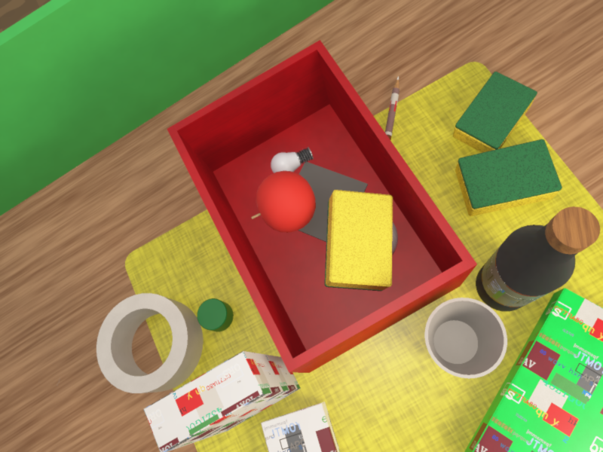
Next: point (x=185, y=91) or the sponge located at (x=494, y=113), which is closer to the camera?
Options: point (x=185, y=91) | the sponge located at (x=494, y=113)
the sponge located at (x=494, y=113)

Next: point (x=215, y=210) or point (x=148, y=172), which is closer to the camera?
Options: point (x=215, y=210) | point (x=148, y=172)
point (x=215, y=210)

Next: point (x=55, y=230) or the cylinder located at (x=215, y=315), which is closer to the camera?
Options: the cylinder located at (x=215, y=315) | point (x=55, y=230)
the cylinder located at (x=215, y=315)

Determine whether the pen located at (x=392, y=110) is positioned at a distance of less than 1100 millimeters from the camera.
Options: Yes | No
Yes

